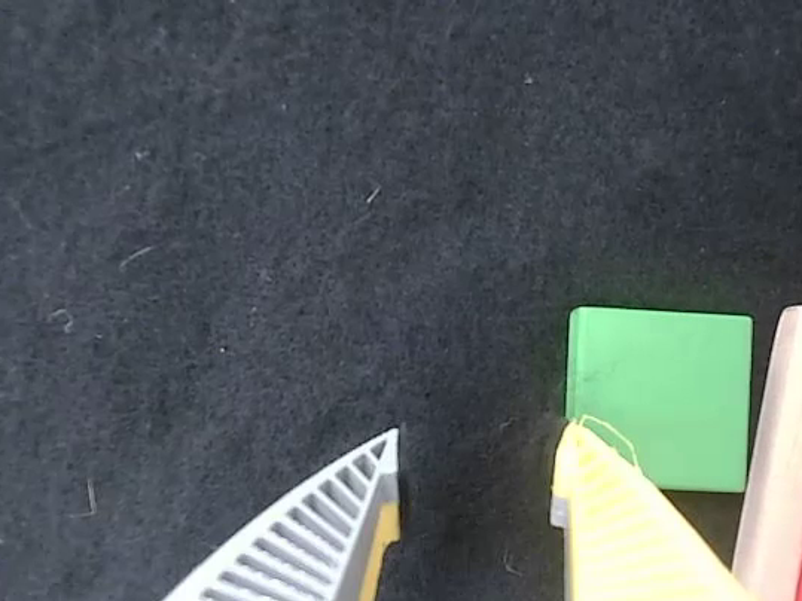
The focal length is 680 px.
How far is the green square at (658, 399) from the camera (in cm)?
12.9
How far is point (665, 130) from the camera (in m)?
0.14
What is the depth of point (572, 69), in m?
0.14
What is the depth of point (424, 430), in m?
0.14
